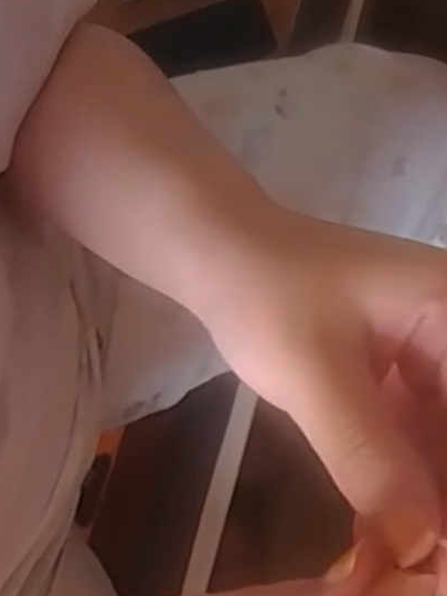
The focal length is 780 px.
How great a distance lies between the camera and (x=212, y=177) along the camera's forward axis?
0.271 m

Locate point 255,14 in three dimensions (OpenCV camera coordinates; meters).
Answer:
(0.029, -0.261, 0.690)

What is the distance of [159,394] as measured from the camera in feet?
1.918

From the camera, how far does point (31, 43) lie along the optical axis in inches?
13.56

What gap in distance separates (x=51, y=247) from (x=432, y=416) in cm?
29.3

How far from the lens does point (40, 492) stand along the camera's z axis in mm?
448

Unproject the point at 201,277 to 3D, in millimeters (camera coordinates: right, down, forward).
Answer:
(-7, -7, 245)

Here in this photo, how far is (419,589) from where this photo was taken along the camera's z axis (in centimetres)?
17.2

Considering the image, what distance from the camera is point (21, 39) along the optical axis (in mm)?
334

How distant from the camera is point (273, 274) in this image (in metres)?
0.223

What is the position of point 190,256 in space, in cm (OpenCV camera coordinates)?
(-1.0, -1.4, 25.1)

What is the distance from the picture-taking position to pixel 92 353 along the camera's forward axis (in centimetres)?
50.0

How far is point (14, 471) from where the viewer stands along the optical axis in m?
0.422

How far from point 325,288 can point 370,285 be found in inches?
0.49
